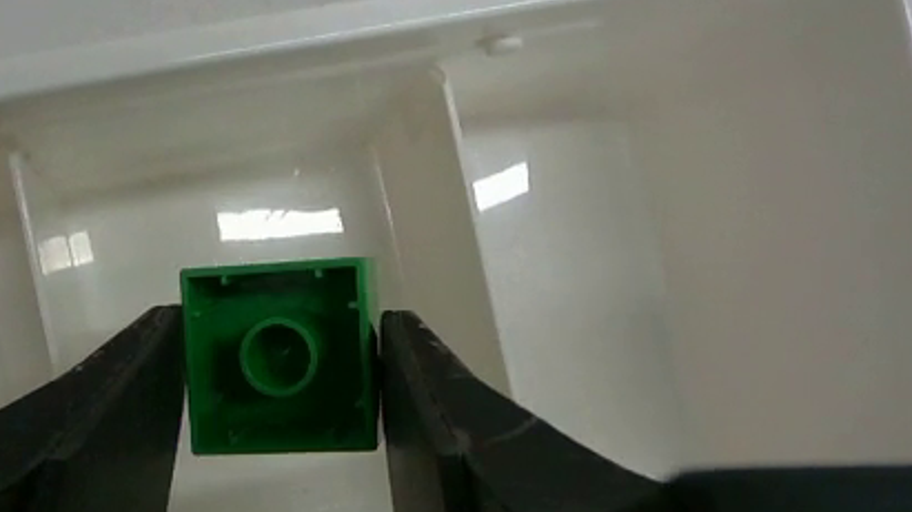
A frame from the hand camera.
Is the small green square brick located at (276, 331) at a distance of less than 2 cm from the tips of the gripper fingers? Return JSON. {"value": true}
